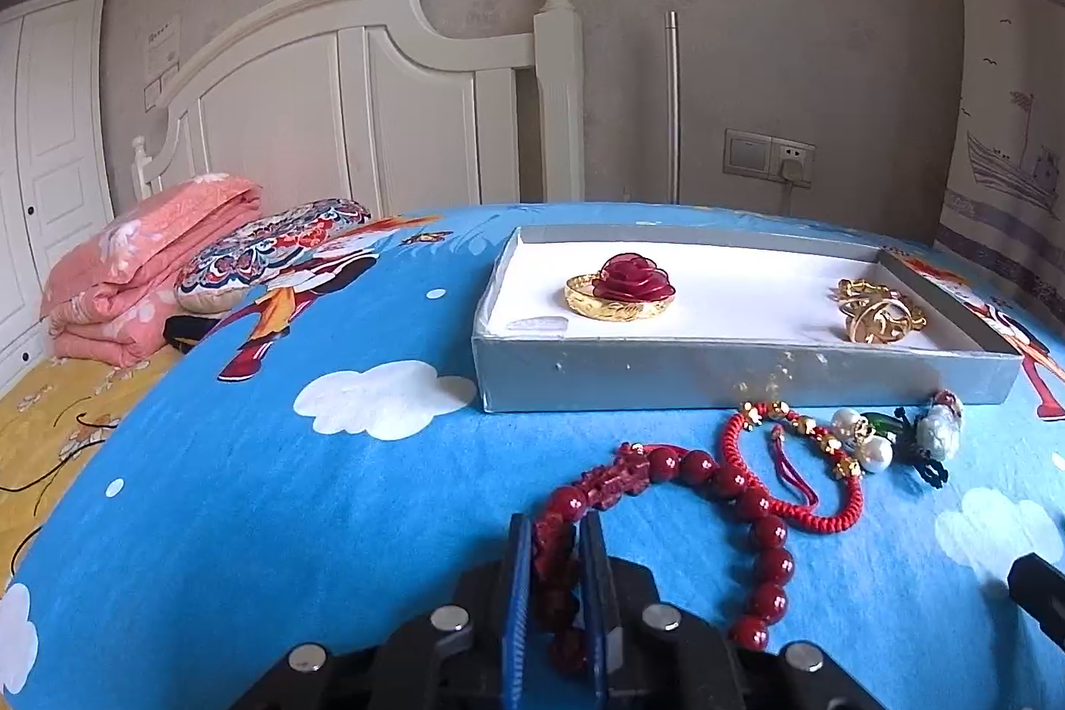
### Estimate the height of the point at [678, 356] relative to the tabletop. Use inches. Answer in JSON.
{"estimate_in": 1}

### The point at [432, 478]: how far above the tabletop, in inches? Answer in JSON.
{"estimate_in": 0}

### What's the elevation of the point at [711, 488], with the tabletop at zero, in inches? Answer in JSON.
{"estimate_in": 0}

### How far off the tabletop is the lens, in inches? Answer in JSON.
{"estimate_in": 4}

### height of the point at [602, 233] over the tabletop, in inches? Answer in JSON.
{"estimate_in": 1}

